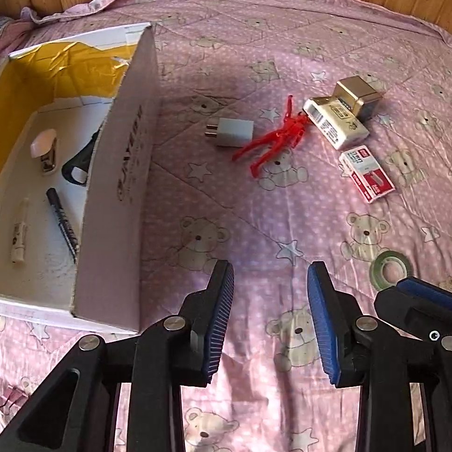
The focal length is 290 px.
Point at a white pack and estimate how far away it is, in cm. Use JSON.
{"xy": [335, 123], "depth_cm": 33.6}
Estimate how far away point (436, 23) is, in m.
0.62
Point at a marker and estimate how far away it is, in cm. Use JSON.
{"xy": [62, 225], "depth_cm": 24.5}
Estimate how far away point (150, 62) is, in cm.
28.1
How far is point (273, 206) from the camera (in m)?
0.30
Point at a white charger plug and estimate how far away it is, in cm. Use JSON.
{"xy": [228, 132], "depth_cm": 32.5}
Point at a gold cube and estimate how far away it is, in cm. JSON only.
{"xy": [359, 95], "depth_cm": 35.4}
